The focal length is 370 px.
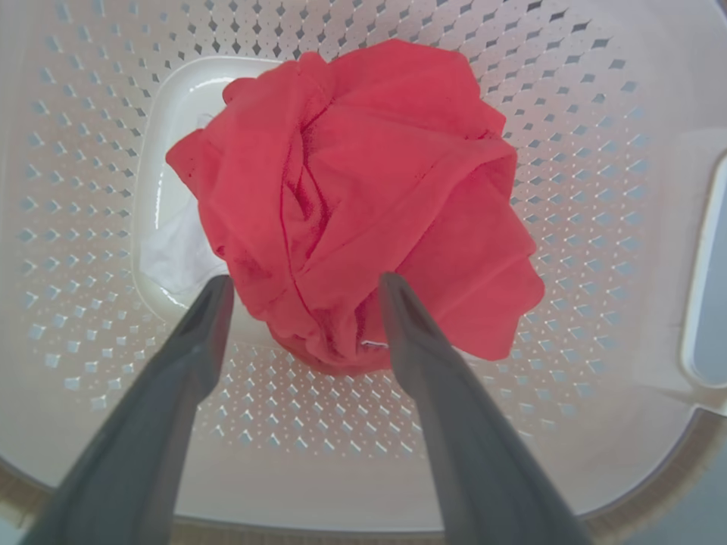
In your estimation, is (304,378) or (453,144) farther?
(304,378)

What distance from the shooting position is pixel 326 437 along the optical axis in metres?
0.179

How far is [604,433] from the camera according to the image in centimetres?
19.1

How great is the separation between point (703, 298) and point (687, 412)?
0.050 metres

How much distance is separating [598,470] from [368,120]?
0.187 meters

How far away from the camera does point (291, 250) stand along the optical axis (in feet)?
0.519

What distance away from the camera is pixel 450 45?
0.668 ft

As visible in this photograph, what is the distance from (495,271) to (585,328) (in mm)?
95

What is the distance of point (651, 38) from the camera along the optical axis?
0.170m

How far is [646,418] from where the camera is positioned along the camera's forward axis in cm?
18.2

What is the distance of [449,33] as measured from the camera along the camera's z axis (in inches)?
7.73

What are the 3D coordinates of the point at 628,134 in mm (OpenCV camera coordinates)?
(138, -72, 206)

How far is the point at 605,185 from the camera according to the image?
8.79 inches

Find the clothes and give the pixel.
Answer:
(363, 189)

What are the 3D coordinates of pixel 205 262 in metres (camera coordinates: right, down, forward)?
(-0.104, -0.007, 0.235)

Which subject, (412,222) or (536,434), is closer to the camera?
(412,222)

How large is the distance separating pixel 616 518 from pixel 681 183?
15.2cm
